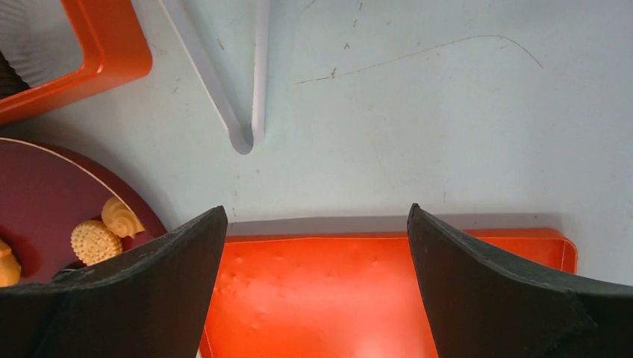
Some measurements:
Estimate how far from the lens the orange tray seen at (317, 297) is. Answer in m. 0.292
